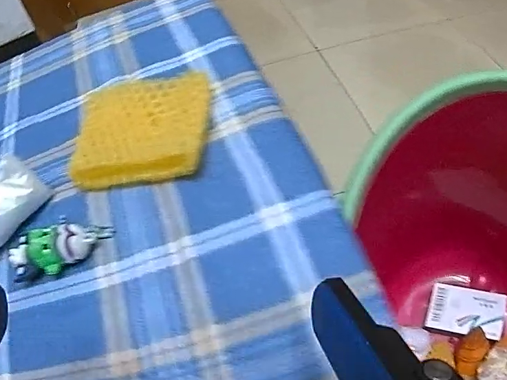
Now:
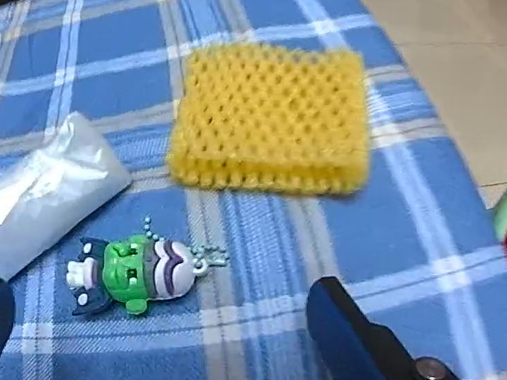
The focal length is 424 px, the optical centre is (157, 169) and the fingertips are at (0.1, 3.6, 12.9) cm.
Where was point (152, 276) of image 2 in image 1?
[58, 247]
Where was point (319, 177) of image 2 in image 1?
[169, 166]
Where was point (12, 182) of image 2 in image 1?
out of view
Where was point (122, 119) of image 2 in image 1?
[49, 154]
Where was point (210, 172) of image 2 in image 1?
[97, 176]
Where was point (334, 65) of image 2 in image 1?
[186, 85]
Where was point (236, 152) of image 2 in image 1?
[110, 160]
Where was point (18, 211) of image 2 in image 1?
out of view
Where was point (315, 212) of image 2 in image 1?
[171, 190]
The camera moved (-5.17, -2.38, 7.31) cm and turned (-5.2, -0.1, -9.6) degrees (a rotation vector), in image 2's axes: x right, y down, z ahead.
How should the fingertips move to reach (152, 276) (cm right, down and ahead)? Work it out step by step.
Match in image 1: (58, 247)
Lens distortion: small
Corrected for the turn = (58, 247) rotated by (5.2, 0.1, 9.6) degrees = (52, 191)
Shift in x = 52 − 152 = -100 px
Pixels from centre = 52 − 157 = -105 px
Depth = (focal length × move right − pixels from centre × move ahead) ÷ shift = (424 × (-5.17) − (-105) × 7.31) ÷ (-100) = (-2192.08 − (-767.55)) ÷ (-100) = -1424.53 ÷ (-100) = 14.2 cm
Right of the camera = (x − centre x) × depth ÷ focal length = (152 − 157) × 14.2 ÷ 424 = -0.2 cm
Down from the camera = (y − centre y) × depth ÷ focal length = (276 − 169) × 14.2 ÷ 424 = 3.6 cm
Offset = (right, down, depth) − fingertips = (-0.2, 3.6, 14.2) − (0.1, 3.6, 12.9) = (-0.3, 0.0, 1.3) cm
Between the fingers? maybe
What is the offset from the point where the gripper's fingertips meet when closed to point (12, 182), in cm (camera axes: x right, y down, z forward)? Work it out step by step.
Match in image 1: out of view, so can't triangulate
Depth by eye ≈ 15.4 cm
Right of the camera ≈ -5.5 cm
Down from the camera ≈ 0.5 cm
Offset = (right, down, depth) − fingertips = (-5.5, 0.5, 15.4) − (0.1, 3.6, 12.9) = (-5.6, -3.1, 2.5) cm
Between the fingers? no
